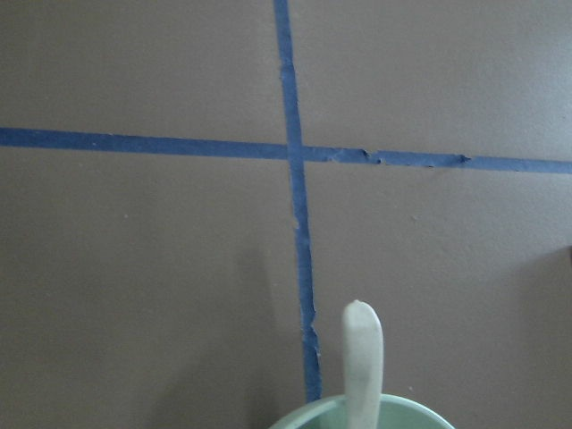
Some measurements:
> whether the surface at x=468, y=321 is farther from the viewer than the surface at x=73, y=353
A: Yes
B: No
A
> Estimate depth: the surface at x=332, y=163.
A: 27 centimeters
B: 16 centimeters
A
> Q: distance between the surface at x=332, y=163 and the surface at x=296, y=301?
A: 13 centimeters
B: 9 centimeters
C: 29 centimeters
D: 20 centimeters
B
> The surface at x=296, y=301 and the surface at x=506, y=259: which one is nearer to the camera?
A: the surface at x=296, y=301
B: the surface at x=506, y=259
A
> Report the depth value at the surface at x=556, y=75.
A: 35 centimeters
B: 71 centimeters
A
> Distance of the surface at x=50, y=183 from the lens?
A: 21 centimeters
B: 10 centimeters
A
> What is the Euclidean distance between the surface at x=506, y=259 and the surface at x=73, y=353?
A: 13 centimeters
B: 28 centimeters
B
